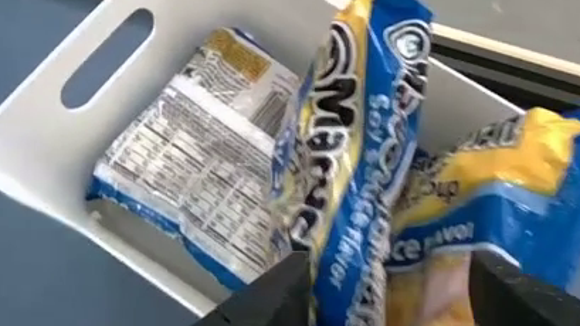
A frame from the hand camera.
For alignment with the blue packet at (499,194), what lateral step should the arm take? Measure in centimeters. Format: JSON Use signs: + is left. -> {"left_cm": -2.9}
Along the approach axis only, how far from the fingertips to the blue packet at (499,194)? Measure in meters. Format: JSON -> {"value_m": 0.026}
